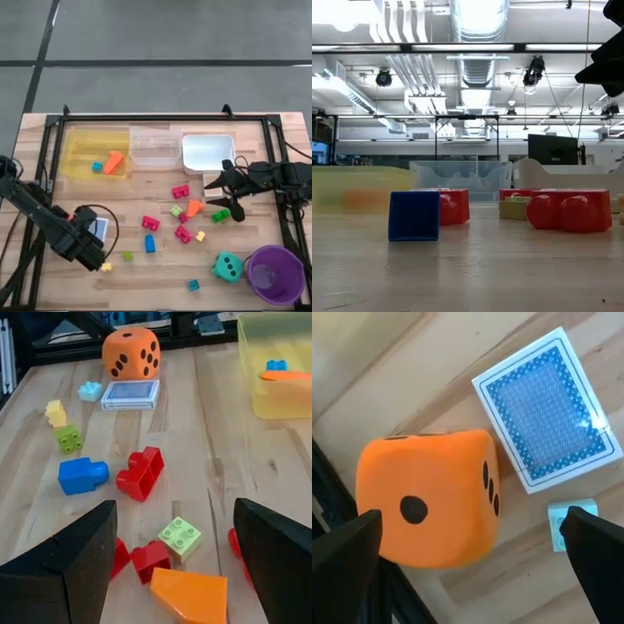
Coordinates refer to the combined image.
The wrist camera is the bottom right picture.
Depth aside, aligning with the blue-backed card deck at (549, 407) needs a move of 0.058 m to the right and 0.031 m up.
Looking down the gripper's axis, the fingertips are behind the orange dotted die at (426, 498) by 0.047 m.
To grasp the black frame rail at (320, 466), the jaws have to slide left.
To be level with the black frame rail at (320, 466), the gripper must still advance 0.152 m.
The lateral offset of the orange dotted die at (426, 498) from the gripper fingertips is 0.021 m to the left.
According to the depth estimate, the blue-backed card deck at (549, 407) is 0.185 m from the camera.
